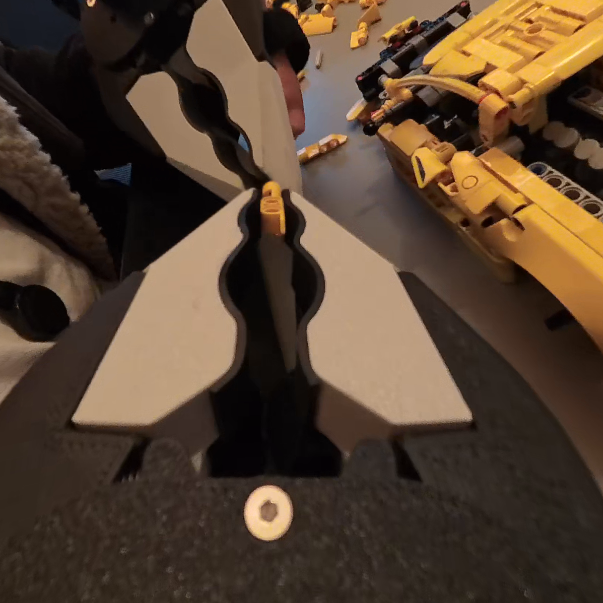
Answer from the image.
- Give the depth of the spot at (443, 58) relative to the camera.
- 163 mm
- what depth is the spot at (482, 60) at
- 152 mm
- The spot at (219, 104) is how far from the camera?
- 183 mm
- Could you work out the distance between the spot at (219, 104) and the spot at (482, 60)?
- 118 mm
